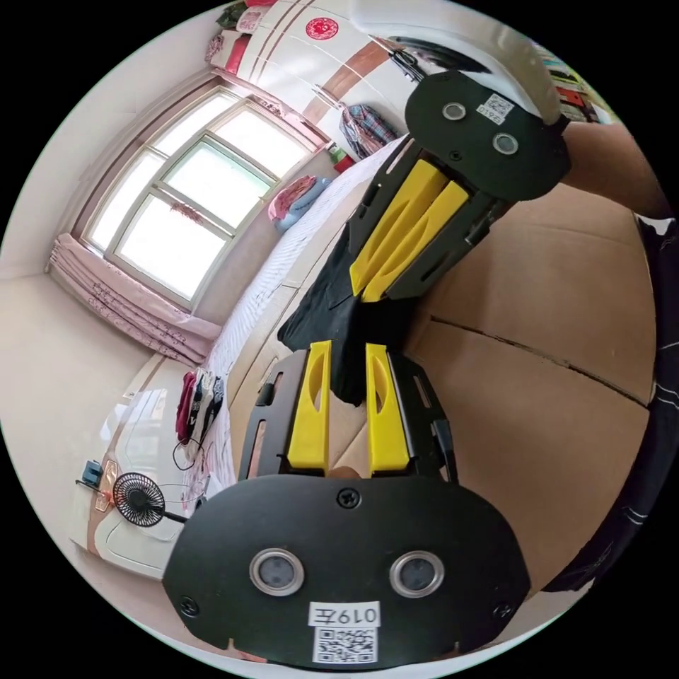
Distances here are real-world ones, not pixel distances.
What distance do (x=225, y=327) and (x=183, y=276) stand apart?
1.068 meters

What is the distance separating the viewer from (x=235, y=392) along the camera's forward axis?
2.242 ft

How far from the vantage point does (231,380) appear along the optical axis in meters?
0.798

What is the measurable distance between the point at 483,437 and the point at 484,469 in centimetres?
2.9

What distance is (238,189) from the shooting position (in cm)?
205.9

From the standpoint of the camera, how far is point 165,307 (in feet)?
5.704

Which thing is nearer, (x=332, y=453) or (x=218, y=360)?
(x=332, y=453)

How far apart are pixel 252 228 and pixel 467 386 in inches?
108.97

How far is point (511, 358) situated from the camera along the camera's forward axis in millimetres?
149

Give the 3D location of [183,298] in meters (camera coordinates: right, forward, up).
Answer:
(-2.070, 2.084, 0.596)

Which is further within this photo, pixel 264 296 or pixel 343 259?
pixel 264 296

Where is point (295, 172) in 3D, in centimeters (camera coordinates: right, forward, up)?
(-65.5, 213.9, 239.6)

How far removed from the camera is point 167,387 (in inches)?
56.01

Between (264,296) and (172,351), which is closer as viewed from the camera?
(264,296)

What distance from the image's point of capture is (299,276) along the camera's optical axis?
2.367 feet

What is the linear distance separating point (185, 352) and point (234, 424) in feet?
6.724

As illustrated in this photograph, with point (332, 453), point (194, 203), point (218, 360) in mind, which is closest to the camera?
point (332, 453)

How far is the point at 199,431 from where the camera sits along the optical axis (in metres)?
0.830

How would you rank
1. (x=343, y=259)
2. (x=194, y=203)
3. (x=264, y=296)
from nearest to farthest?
1. (x=343, y=259)
2. (x=264, y=296)
3. (x=194, y=203)

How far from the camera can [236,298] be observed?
225.9cm

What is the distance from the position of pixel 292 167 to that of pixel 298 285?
2.938 m

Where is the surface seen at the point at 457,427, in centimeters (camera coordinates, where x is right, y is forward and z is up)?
(11.0, 16.3, -7.9)

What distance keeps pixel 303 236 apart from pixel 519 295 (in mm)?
1325
